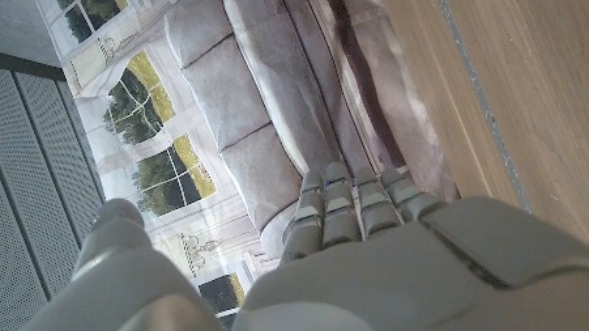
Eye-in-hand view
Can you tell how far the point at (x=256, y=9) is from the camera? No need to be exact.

615 mm

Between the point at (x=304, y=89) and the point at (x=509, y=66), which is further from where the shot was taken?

The point at (x=304, y=89)

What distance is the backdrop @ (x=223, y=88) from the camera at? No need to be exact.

651 mm

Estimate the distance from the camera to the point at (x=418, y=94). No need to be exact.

598 mm

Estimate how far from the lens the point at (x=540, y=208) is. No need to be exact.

293 mm

